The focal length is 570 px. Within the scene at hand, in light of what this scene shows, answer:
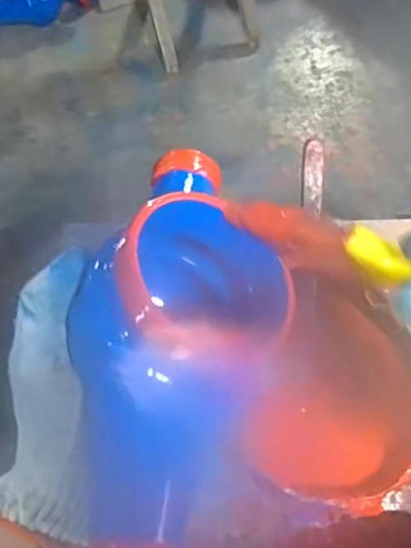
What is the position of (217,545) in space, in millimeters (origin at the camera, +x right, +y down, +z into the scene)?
(13, 301, 652)

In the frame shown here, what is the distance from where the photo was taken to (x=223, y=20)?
1.04m

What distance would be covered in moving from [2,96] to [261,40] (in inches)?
18.14

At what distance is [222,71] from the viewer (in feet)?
3.22

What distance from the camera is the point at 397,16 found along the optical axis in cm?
105.5

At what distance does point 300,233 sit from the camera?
0.24 metres

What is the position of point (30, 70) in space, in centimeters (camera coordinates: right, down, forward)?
(-30.7, -35.7, 98.3)

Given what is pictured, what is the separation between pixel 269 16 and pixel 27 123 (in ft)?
1.55

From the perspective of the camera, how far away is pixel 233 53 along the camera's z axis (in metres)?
1.00

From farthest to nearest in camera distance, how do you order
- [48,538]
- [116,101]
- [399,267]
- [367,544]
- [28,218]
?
[116,101] → [28,218] → [367,544] → [48,538] → [399,267]

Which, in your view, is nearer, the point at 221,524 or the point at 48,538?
the point at 48,538

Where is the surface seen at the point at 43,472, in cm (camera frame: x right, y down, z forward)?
(-7.0, 8.5, 25.0)

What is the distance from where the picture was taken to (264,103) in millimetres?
943

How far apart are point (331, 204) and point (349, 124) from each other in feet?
0.54

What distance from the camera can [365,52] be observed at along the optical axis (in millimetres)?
1026

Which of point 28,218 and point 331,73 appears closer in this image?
point 28,218

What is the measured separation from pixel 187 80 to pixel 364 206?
0.38 m

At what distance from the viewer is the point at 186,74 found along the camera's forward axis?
0.98 metres

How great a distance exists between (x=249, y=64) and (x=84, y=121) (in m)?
0.30

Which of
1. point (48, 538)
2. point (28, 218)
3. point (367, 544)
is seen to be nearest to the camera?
point (48, 538)

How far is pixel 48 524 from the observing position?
24.8 cm

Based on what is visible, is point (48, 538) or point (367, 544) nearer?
point (48, 538)

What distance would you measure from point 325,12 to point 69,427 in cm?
101.1
